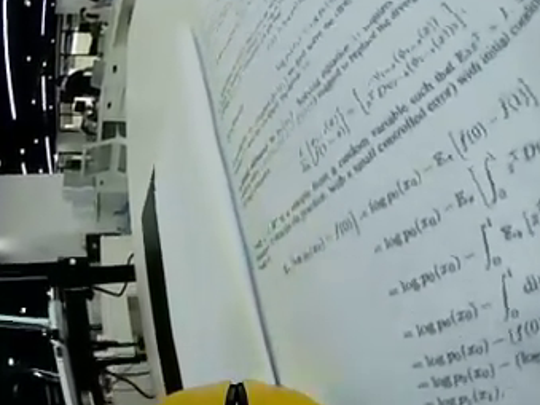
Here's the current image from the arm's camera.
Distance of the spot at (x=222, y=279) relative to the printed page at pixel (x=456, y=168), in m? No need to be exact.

0.14

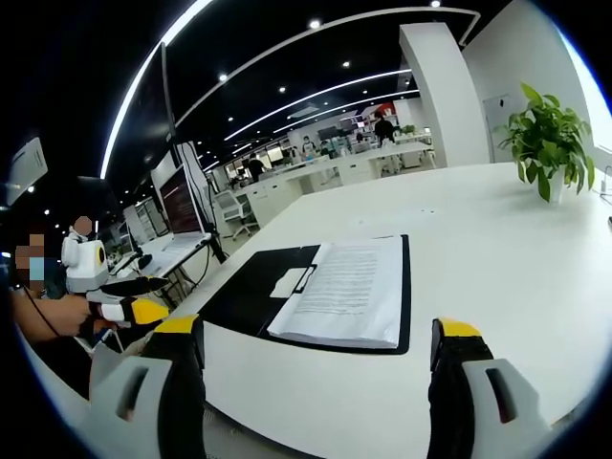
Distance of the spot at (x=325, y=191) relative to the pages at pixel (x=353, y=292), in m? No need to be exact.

0.91

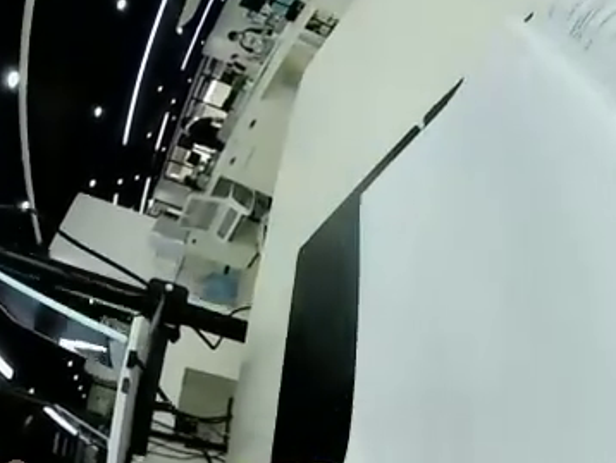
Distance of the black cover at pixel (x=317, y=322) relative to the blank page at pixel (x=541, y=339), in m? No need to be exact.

0.20

